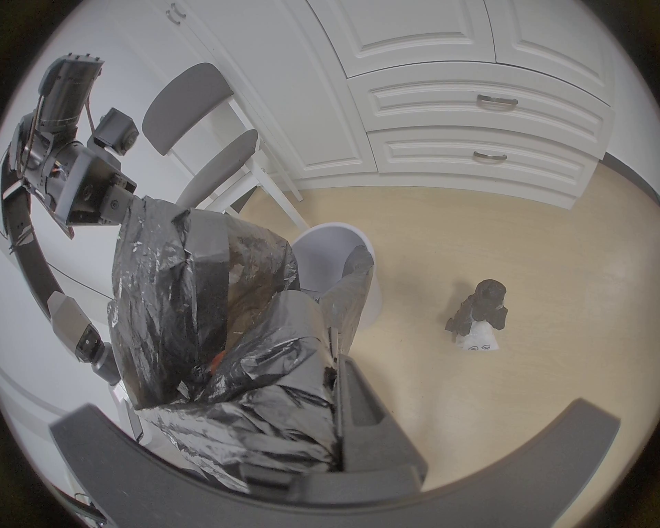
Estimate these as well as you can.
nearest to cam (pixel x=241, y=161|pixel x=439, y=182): Pixel x=241, y=161.
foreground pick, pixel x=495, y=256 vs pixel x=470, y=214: Pixel x=495, y=256.
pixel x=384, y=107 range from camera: 40.7cm.
